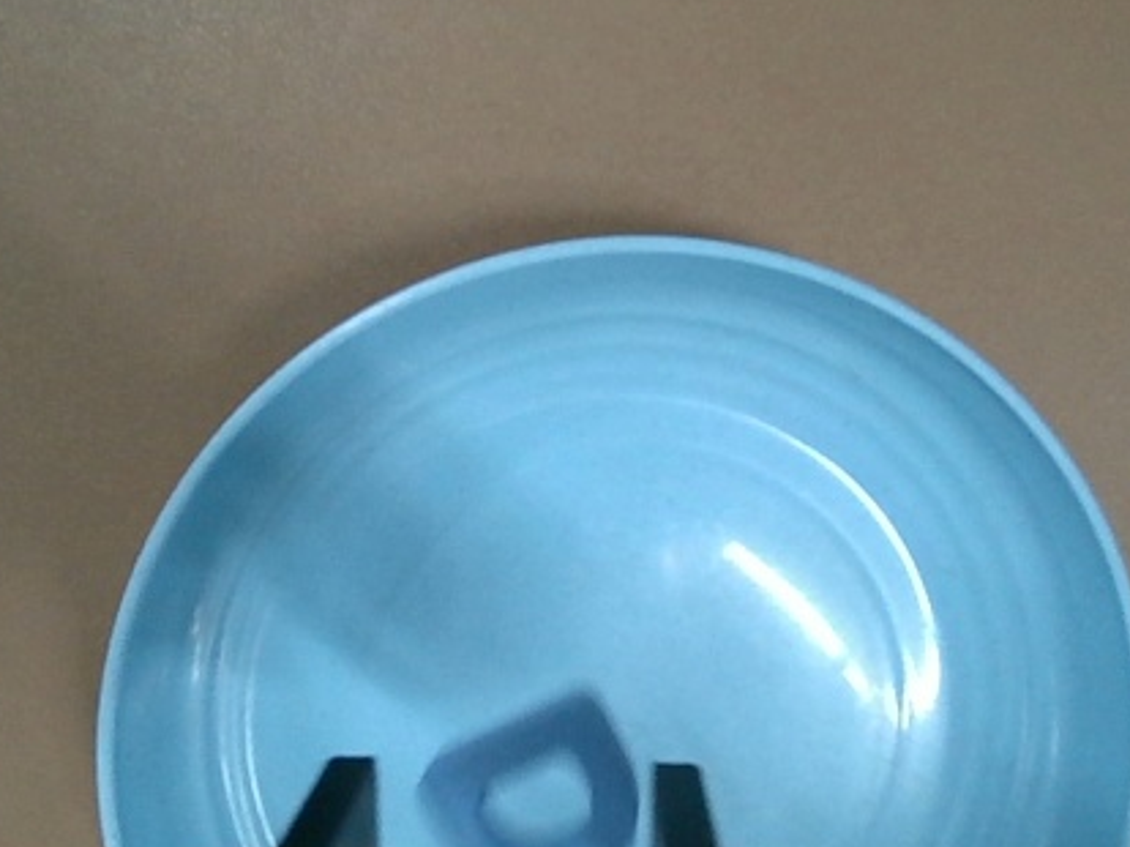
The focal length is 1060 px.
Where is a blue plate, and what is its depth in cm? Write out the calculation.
Pixel: (604, 506)
Opposite edges: (101, 774), (1113, 545)
Size in the image = sqrt((1113 - 101)^2 + (774 - 545)^2) = 1038 px
Physical size ≈ 19.1 cm
Depth = focal length * physical size / size in the image = 1060 * 19.1 / 1038 = 19.5 cm
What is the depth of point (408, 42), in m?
0.20
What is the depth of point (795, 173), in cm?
20.9
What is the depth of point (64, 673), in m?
0.21
